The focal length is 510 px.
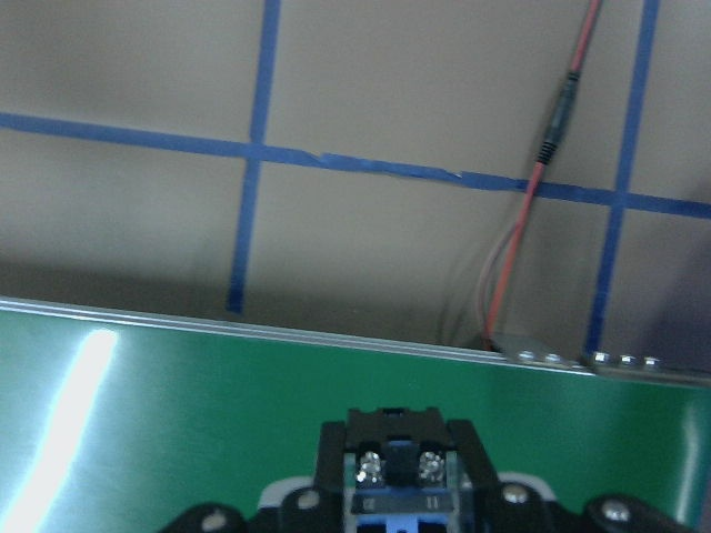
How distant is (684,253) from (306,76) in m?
0.272

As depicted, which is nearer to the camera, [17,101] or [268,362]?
[268,362]

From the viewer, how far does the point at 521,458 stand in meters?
0.277

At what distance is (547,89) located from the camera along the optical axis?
324 mm

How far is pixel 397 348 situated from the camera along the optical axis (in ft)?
0.896

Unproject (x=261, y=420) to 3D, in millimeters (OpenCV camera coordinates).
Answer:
(-53, 83, 270)

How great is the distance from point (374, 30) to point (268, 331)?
0.194m

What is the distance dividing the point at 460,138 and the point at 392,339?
0.448 feet

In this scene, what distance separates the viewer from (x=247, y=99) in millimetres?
319

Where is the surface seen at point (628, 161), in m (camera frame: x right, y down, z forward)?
(0.172, -0.066, 0.331)

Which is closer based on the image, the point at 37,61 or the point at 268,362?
the point at 268,362

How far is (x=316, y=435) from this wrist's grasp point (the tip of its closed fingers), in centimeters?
12.2

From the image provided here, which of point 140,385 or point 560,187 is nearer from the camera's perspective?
point 140,385

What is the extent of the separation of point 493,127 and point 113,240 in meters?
0.251

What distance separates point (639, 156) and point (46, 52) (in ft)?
1.237

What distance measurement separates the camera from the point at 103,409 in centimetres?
26.6

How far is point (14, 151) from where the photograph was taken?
31.7 cm

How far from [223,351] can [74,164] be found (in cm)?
16.1

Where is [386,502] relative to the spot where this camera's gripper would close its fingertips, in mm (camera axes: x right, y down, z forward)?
(-5, -5, -42)

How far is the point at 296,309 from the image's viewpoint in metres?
0.333

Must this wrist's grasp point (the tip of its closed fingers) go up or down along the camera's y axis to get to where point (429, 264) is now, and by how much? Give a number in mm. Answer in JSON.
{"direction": "up", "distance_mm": 59}

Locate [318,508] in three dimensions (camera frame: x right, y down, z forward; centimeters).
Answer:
(-0.9, 5.2, 10.9)

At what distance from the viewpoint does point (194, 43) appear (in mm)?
314

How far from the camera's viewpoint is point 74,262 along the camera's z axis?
325 mm

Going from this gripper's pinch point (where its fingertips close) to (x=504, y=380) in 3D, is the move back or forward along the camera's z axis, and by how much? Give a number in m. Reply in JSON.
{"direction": "forward", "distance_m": 0.113}
